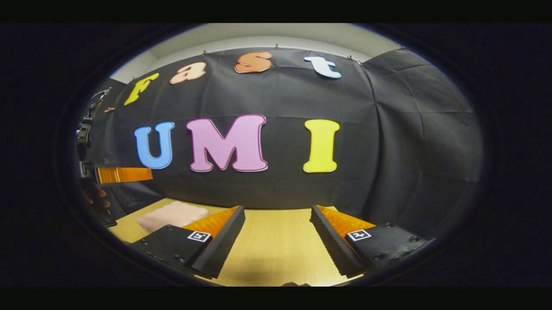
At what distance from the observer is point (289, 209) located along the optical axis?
0.69 meters

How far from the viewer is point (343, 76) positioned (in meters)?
0.56

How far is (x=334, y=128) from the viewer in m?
0.59

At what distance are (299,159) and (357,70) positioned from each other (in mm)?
734

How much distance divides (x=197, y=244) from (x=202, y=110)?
2.082 feet

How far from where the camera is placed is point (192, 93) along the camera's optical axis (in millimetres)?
510

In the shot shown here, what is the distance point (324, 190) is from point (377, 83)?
84.2 centimetres

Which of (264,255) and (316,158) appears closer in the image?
(264,255)

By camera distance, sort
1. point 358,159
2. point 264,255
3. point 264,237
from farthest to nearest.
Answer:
point 358,159
point 264,237
point 264,255

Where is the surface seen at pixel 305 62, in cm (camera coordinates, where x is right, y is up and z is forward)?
(15.0, 56.9, 53.1)

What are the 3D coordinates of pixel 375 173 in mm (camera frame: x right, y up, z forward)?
(613, -106, 690)

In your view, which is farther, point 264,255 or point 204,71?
point 204,71

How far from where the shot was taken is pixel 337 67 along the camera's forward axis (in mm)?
547

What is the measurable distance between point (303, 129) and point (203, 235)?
0.58 meters

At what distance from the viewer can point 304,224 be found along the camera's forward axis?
1.884 feet

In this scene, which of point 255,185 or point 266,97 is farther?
point 255,185

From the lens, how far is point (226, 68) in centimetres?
50.4

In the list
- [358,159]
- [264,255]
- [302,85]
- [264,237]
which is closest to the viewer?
[264,255]

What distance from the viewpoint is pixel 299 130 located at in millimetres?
581

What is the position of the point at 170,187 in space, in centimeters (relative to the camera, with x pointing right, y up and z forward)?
(-60.7, -18.6, 58.7)

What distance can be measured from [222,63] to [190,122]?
392 mm

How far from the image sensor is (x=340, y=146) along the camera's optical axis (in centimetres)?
61.9

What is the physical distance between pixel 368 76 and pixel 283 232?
1106mm
